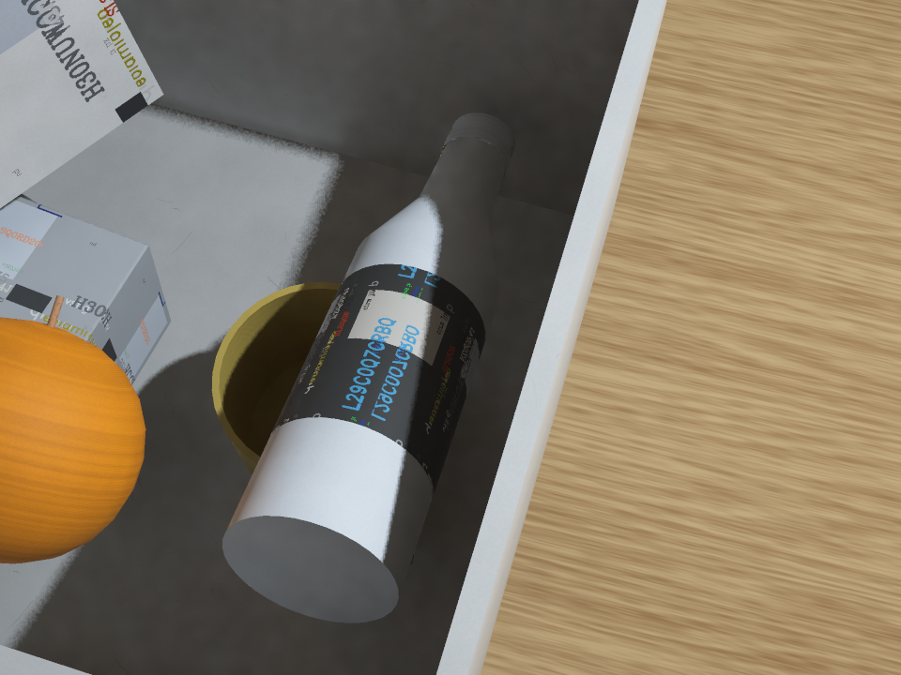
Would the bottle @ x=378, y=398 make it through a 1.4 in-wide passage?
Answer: No.
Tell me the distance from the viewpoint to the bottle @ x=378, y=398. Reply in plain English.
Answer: Its depth is about 15.7 in.
